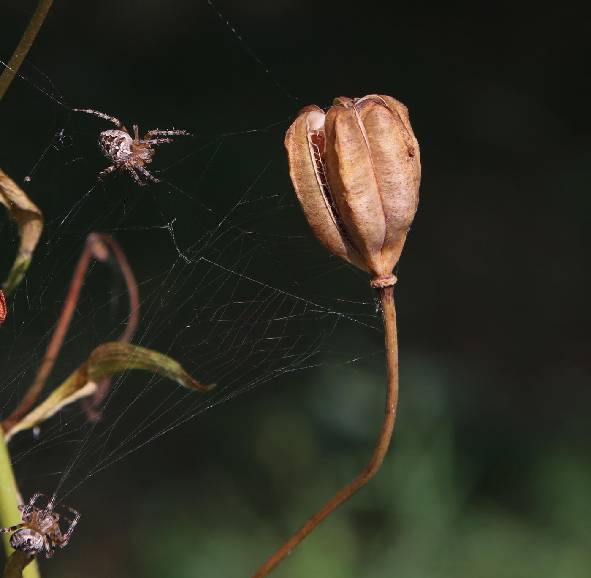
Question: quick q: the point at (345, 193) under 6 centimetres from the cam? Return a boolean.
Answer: false

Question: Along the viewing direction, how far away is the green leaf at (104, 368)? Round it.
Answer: That's 11 centimetres.

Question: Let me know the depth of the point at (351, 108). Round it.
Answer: That's 10 centimetres.

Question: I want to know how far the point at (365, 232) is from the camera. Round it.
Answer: Around 10 centimetres.

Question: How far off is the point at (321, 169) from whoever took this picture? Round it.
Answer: The depth is 10 centimetres.

